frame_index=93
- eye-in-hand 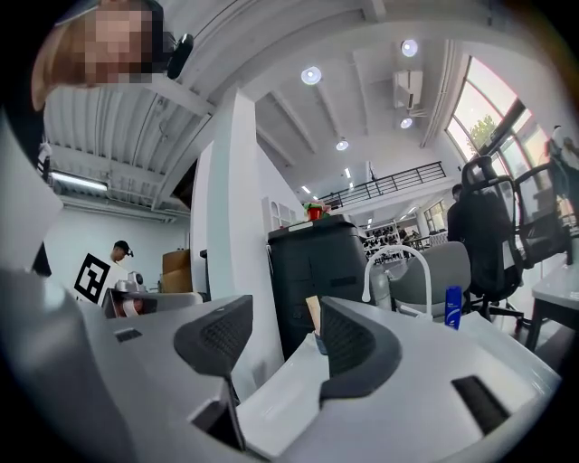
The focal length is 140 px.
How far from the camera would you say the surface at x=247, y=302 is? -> 9.1cm.
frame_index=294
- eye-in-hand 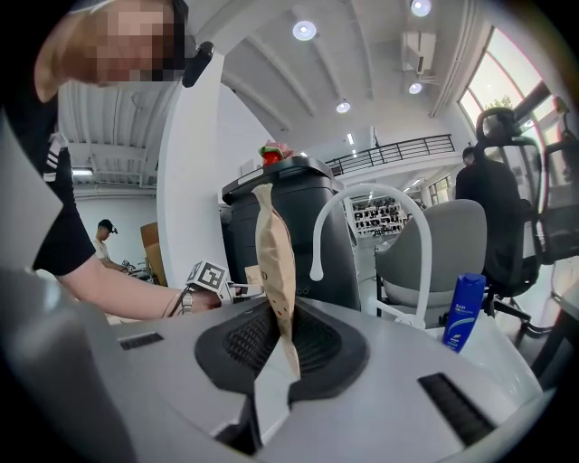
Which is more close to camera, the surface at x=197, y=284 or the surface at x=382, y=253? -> The surface at x=197, y=284.
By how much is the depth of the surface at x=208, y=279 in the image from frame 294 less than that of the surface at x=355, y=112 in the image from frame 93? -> 357.1cm.
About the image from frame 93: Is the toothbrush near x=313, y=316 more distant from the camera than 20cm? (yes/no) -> Yes.
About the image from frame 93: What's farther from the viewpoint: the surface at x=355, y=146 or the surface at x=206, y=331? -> The surface at x=355, y=146.
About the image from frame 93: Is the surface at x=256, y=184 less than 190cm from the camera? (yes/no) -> Yes.
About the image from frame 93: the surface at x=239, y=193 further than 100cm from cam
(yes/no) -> No.
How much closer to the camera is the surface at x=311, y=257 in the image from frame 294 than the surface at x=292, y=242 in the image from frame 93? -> 26.9cm.
